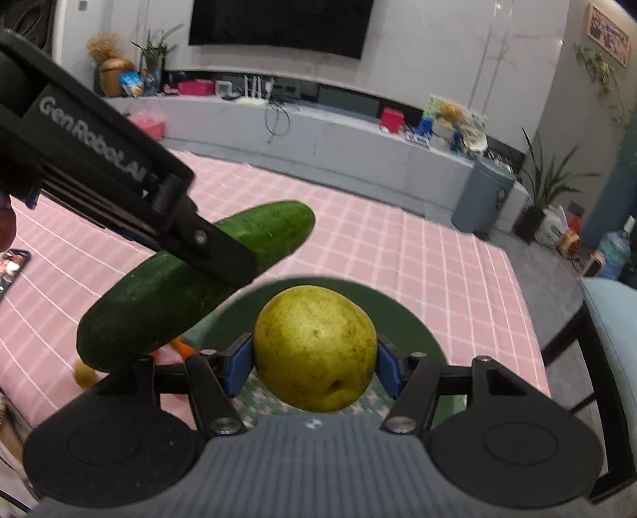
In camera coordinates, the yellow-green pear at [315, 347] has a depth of 11 cm.
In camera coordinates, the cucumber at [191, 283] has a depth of 12 cm.
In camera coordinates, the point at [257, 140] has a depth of 174 cm.
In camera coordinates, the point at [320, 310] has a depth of 11 cm.
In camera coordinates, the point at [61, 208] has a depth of 40 cm.
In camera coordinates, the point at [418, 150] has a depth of 151 cm.
